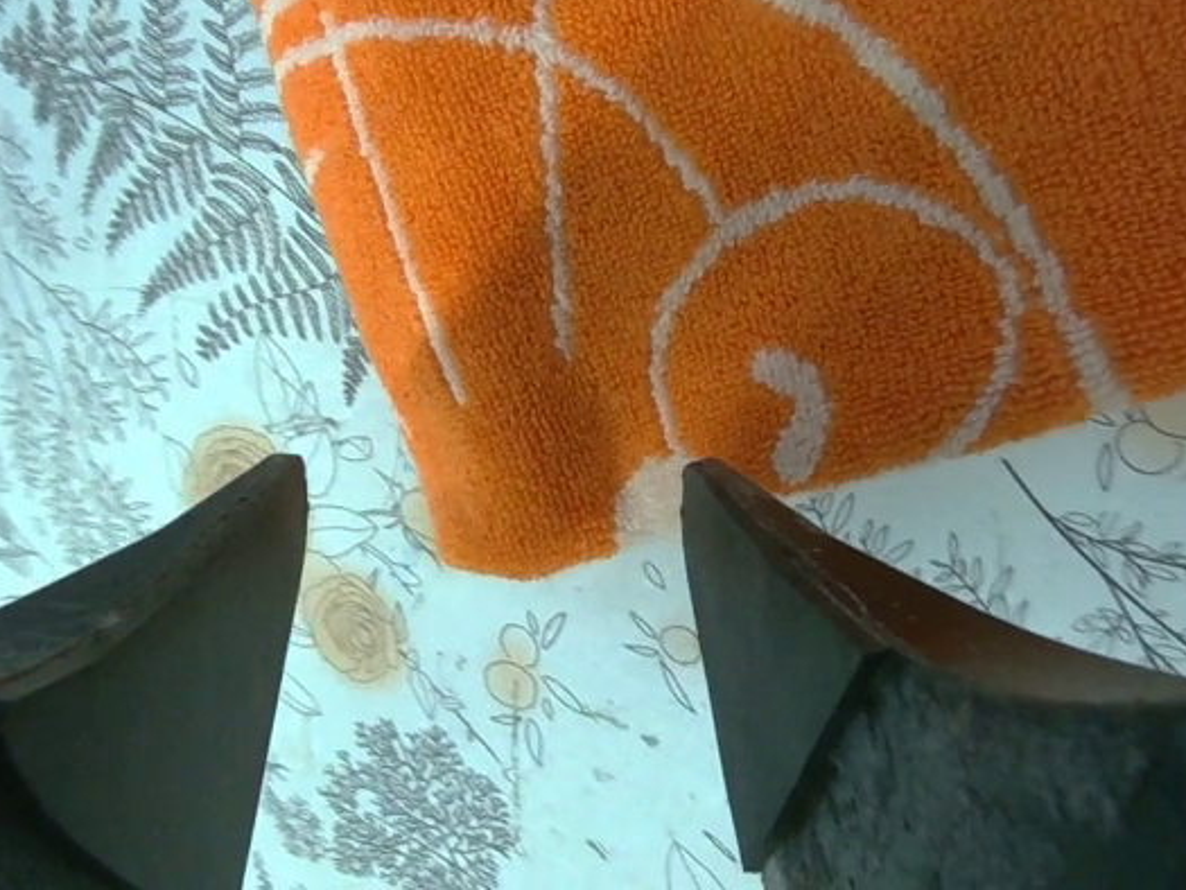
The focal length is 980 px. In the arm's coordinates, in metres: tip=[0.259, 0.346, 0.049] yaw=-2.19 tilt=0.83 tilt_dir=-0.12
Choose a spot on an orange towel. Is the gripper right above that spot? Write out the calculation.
Orange towel: at (870, 134)
Spot straight below the gripper: (551, 441)
Error right in the image ≈ 0.049 m
Error up in the image ≈ 0.050 m
Image right, in the arm's axes = (cos(yaw), sin(yaw)) = (cos(-2.19), sin(-2.19)) = (-0.580, -0.814)
Image up, in the arm's axes = (-sin(yaw), cos(yaw)) = (0.814, -0.580)
Move = error right × image right + error up × image up = 0.049 × (-0.580, -0.814) + 0.050 × (0.814, -0.580) = (0.012, -0.069) m
Target = tip + move = (0.259, 0.346) + (0.012, -0.069) = (0.271, 0.277) m
Length of the move = √(0.012² + (-0.069)²) = 0.070 m
Lined up (within 0.02 m)? 0.070 ≥ 0.02, so no
